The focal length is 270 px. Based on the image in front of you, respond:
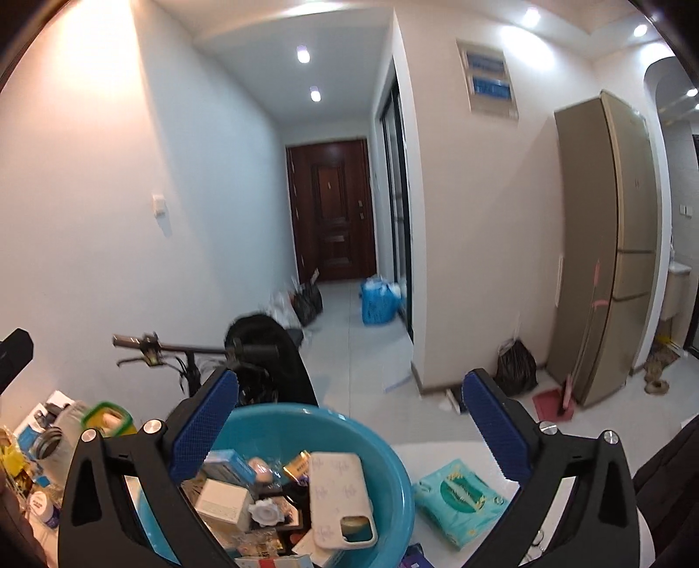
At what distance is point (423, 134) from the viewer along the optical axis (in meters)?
1.108

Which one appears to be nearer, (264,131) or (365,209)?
(264,131)

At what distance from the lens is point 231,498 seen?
0.744ft

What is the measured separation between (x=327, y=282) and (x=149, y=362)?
3564 millimetres

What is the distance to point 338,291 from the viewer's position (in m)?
3.718

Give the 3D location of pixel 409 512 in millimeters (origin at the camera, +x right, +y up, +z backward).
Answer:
(63, -225, -200)

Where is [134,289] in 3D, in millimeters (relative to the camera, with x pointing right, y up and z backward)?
(-852, 8, -827)

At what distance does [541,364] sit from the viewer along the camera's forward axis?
58.63 inches

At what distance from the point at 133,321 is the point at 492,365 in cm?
191.9

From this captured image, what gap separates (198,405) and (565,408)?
1.603m

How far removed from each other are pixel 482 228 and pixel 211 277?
1.570m

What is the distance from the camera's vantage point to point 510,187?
45.82 inches

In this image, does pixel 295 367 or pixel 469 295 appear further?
pixel 469 295

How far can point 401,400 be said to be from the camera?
1515 millimetres

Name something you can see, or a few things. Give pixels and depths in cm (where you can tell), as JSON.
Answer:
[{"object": "teal plastic basin", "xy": [385, 455], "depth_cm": 28.7}, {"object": "white phone case", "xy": [337, 494], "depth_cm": 25.4}, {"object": "teal tissue pack", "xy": [459, 494], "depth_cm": 24.6}, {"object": "fridge", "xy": [612, 245]}, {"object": "black cover", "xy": [290, 371], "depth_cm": 105.7}]

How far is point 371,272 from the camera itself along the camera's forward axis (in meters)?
4.011

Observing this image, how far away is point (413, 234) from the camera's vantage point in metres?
1.515

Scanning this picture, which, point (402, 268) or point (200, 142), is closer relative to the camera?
point (200, 142)
